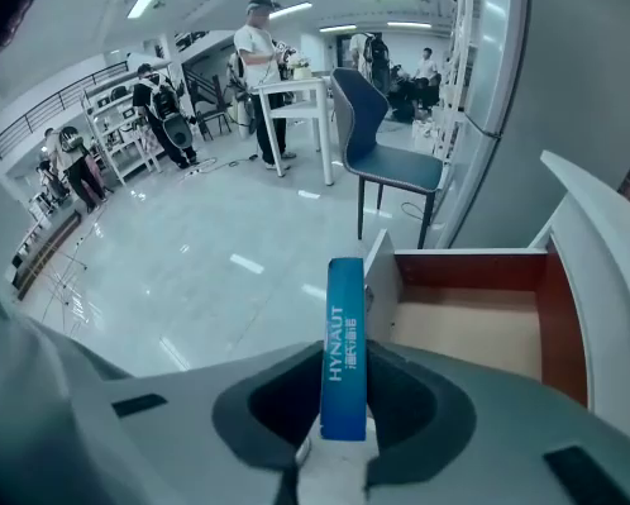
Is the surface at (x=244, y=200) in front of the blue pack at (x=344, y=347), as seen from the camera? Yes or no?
No.
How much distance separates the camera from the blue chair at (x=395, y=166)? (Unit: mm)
737 millimeters.
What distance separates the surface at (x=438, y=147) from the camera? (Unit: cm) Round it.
144 centimeters.
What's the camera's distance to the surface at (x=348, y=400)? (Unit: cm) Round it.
8 centimeters.
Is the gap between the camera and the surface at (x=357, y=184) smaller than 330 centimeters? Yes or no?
Yes.
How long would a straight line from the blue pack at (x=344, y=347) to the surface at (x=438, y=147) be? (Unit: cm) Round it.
206 centimeters.
